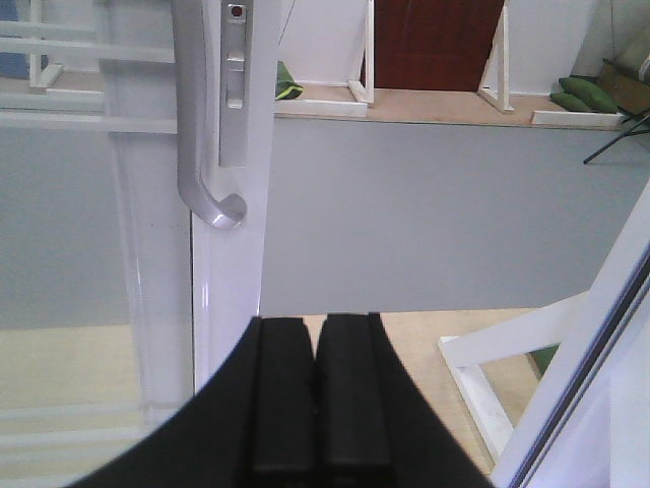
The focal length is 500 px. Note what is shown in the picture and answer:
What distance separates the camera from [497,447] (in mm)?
1187

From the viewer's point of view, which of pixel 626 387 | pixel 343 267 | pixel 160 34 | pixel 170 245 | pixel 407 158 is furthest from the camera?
pixel 407 158

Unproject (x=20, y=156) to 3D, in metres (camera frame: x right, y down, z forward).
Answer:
(-0.289, -0.066, 0.498)

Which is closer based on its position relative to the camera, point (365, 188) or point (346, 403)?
point (346, 403)

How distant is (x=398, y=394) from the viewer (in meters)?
0.085

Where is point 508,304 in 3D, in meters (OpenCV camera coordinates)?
(0.639, 0.267, 1.677)

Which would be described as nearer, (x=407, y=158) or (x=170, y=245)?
(x=170, y=245)

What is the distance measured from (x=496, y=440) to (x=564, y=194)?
1541 mm

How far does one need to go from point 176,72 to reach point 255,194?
159 mm

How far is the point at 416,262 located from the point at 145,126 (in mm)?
1453

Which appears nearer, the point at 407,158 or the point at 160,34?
the point at 160,34

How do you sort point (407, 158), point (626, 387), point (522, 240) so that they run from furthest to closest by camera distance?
1. point (407, 158)
2. point (522, 240)
3. point (626, 387)

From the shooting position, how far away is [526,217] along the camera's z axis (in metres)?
2.180

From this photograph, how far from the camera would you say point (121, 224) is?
53.4 centimetres

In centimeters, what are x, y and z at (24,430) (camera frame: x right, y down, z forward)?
(-43.2, 30.8, 75.6)

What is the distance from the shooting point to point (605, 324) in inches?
31.28

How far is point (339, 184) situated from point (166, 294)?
5.481 feet

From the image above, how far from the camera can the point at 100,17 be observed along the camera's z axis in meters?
0.423

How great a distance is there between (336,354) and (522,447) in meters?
1.081

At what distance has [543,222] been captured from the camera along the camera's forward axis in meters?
2.161

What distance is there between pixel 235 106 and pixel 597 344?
2.283 ft

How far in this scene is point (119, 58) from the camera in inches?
17.31

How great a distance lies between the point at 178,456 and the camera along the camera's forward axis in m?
0.069
